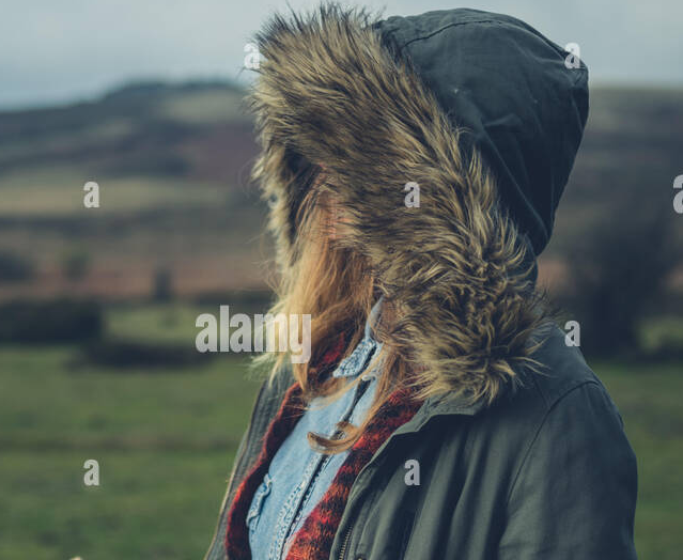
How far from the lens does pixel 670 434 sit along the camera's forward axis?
1417 cm

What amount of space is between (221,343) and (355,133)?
71.3 feet

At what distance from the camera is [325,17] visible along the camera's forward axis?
2.36m

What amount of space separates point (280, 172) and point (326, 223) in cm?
42

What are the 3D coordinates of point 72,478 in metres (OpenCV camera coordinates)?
(-3.38, 2.47, 11.62)

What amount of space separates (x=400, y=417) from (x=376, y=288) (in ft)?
1.52

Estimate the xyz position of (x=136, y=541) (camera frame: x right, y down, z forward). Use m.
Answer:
(-1.98, 2.53, 8.97)

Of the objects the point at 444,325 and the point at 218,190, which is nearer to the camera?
the point at 444,325

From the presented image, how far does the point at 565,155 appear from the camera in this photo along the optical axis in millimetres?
2129

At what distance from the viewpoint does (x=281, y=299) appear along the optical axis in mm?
2782

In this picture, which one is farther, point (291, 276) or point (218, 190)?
point (218, 190)

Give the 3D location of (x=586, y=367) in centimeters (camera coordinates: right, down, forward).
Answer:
(47, 17, 189)

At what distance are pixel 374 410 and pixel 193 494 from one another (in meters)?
9.18

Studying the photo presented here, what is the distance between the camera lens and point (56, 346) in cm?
2485

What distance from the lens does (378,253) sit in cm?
216

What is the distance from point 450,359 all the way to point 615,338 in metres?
21.8

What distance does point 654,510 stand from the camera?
10345 mm

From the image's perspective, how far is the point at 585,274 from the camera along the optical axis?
921 inches

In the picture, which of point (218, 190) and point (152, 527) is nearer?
point (152, 527)

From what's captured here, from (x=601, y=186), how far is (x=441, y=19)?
108 ft

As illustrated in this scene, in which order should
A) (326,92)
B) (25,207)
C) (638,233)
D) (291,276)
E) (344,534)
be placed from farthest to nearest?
1. (25,207)
2. (638,233)
3. (291,276)
4. (326,92)
5. (344,534)

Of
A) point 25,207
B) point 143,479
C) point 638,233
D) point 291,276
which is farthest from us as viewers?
point 25,207

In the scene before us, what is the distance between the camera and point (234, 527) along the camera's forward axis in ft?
7.37
